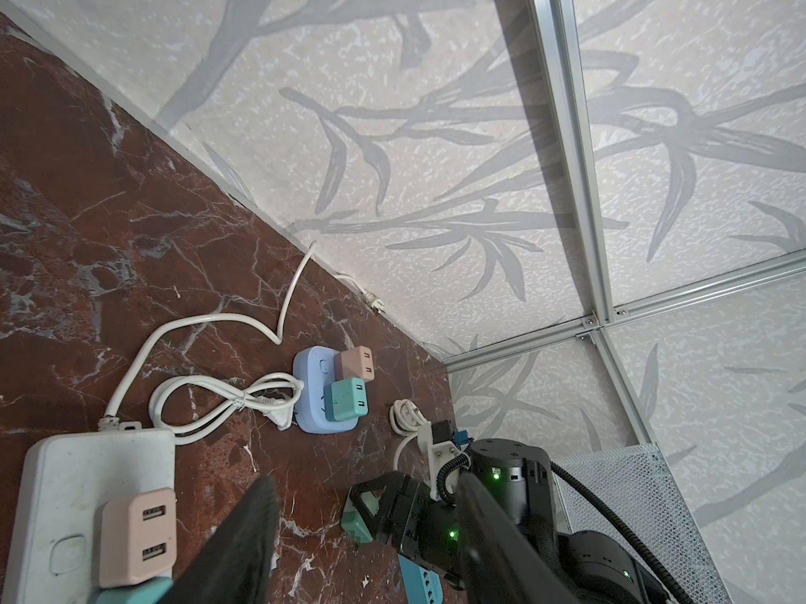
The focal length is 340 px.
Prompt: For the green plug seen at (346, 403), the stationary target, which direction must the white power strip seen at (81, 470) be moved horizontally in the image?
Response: right

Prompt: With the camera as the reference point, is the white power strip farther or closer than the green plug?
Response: closer

